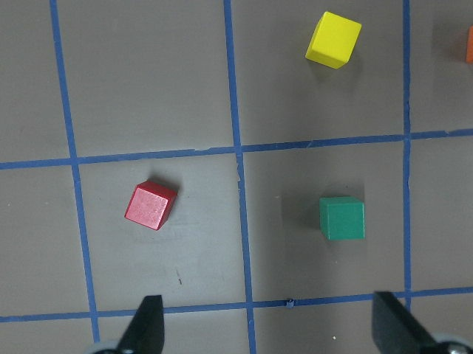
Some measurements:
### How wide is the red block at pixel column 151, row 202, for grasping purposes? Tell me briefly.
Roughly 5.4 centimetres.

### Tell me the width of the green block at pixel column 342, row 213 in the real world. Tell me briefly.
The green block at pixel column 342, row 213: about 5.9 centimetres.

